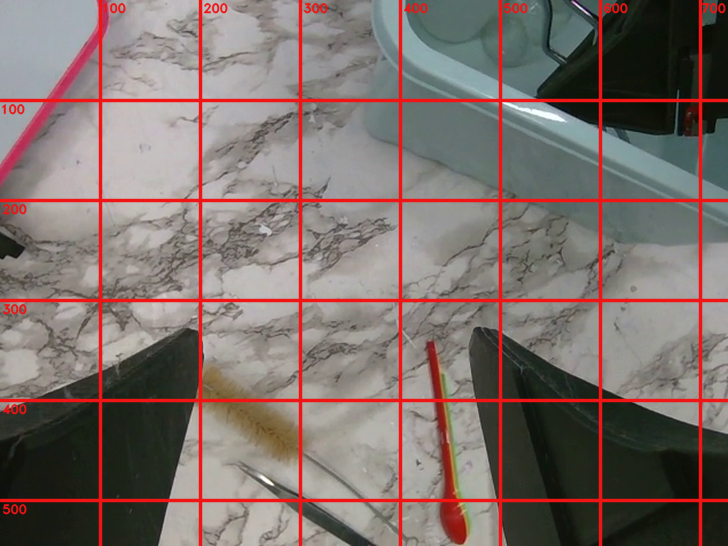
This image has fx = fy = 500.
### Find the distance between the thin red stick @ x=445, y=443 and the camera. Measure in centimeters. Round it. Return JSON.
{"estimate_cm": 36}

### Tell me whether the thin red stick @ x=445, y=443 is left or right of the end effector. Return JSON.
{"estimate": "right"}

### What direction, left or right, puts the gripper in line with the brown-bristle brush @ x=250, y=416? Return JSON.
{"estimate": "left"}

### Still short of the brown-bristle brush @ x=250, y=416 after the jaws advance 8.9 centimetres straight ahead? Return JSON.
{"estimate": false}

